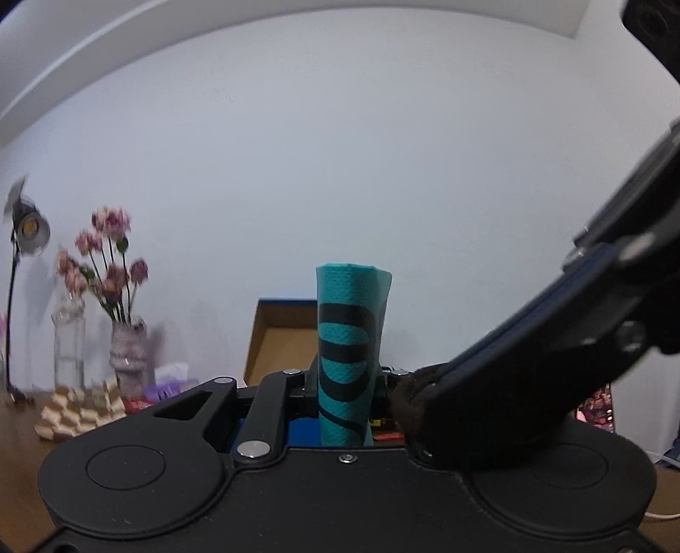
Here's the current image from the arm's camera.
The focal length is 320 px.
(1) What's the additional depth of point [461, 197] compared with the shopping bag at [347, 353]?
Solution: 750 mm
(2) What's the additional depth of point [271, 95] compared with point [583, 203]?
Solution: 182 mm
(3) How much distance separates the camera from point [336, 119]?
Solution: 921 mm
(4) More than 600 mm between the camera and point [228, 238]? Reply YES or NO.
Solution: YES
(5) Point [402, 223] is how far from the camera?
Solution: 856 mm
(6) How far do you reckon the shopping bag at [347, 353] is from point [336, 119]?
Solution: 990 mm
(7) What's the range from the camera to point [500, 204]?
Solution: 826 mm
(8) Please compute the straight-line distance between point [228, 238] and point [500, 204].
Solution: 821 mm
